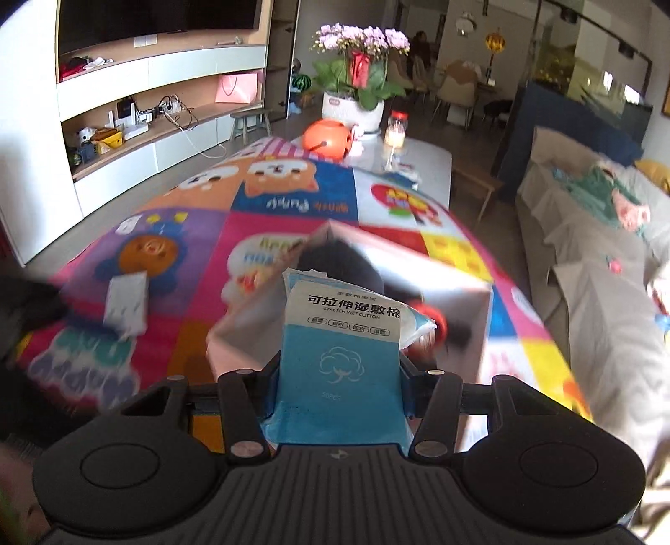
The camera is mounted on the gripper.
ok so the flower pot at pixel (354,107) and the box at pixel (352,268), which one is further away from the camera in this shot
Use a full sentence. Of the flower pot at pixel (354,107) and the box at pixel (352,268), the one farther from the camera is the flower pot.
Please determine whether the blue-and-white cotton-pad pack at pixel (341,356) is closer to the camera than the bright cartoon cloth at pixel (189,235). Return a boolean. true
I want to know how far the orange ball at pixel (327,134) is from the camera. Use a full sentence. The distance from the camera to the orange ball at pixel (327,134) is 33.0 in.
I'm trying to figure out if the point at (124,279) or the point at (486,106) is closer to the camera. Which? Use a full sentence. The nearer to the camera, of the point at (124,279) and the point at (486,106), is the point at (124,279).
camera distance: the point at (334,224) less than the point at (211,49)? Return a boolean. true
